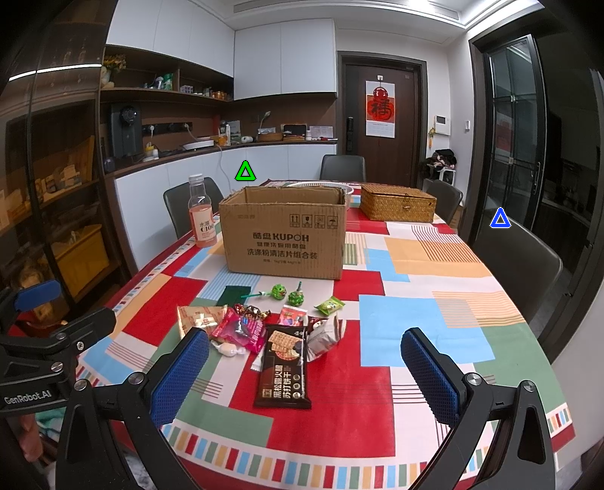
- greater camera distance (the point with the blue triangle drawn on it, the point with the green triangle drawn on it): point with the green triangle drawn on it
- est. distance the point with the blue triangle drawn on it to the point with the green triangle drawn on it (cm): 215.4
